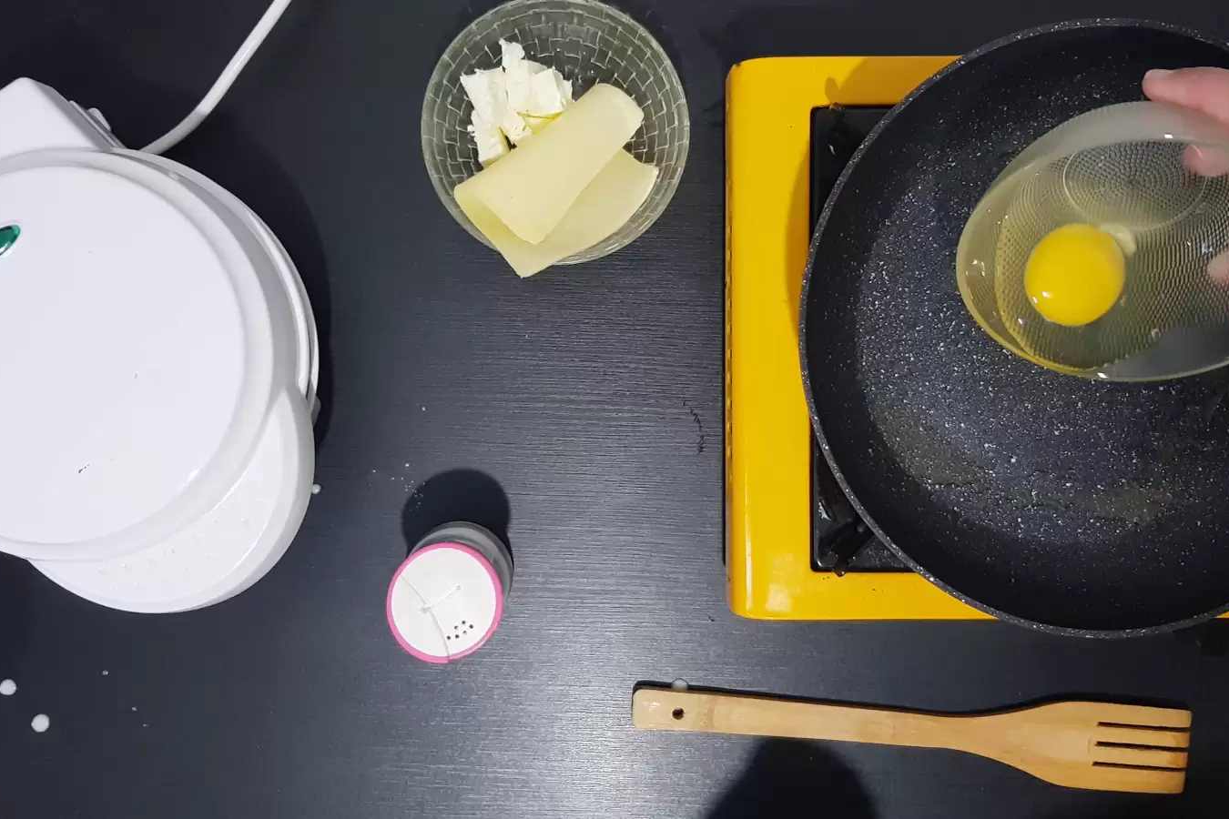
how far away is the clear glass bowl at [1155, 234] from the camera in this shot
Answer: 43 centimetres
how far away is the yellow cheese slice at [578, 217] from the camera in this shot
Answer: 51 centimetres
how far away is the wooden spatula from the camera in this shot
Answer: 52 centimetres
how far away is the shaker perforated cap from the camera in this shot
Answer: 50 centimetres
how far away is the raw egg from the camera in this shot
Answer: 41 centimetres
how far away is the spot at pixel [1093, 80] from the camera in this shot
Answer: 45 centimetres
